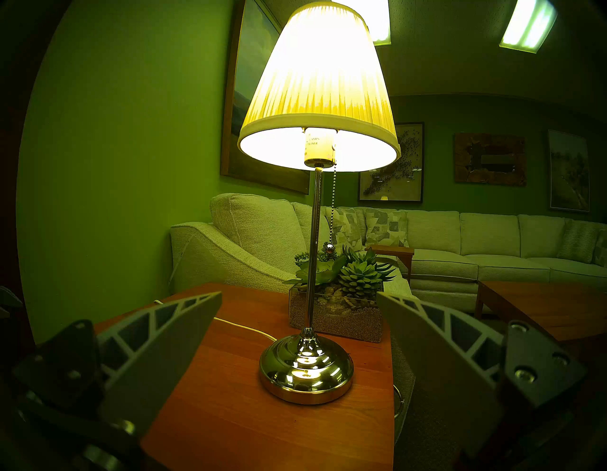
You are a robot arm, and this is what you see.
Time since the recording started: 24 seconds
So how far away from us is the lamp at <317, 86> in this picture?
Approximately 0.23 metres.
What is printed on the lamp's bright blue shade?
The lampshade isn't bright blue; it is a pleated, cream or yellowish shade.
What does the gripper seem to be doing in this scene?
It seems to be reaching toward the table lamp, perhaps to work its pull chain.
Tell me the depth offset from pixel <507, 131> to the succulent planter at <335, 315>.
Approximately -1.82 metres.
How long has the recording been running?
The recording has been running for 24 seconds.
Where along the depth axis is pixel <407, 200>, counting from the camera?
Approximately 2.79 metres.
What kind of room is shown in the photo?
It looks like a living room or lounge area with a pale sectional sofa and framed pictures on the walls.
